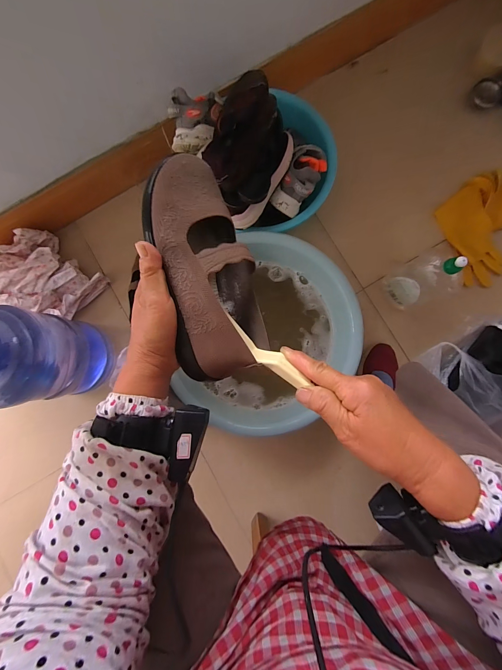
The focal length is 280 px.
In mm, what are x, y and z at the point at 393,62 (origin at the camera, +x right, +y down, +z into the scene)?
(433, -829, 843)

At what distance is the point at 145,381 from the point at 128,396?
2.0 cm

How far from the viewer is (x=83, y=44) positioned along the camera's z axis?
23.30 inches

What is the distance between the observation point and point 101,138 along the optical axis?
2.297 feet

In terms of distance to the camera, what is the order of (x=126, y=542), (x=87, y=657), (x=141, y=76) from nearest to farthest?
(x=87, y=657) → (x=126, y=542) → (x=141, y=76)

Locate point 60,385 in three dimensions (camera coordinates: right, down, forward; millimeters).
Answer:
(-446, 118, 650)

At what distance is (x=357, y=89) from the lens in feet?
2.87

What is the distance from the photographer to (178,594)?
0.32m

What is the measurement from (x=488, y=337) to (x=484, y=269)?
7.30 inches

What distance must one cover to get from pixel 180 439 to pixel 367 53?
1164 millimetres

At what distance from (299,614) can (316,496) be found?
16.06 inches

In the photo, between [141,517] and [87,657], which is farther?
[141,517]

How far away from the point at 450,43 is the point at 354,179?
401 millimetres

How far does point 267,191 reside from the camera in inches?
22.69

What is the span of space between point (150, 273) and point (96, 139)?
0.68 m

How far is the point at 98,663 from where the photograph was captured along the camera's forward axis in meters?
0.18

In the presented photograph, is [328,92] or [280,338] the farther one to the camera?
[328,92]

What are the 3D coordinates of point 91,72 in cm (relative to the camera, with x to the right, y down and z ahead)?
(-35.7, -58.5, 62.0)

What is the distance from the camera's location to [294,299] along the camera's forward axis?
69.8cm

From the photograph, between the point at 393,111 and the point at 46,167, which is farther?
the point at 393,111

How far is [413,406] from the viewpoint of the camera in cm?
48.4

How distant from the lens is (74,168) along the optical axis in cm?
72.8

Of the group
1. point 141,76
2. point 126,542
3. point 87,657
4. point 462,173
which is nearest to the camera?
point 87,657
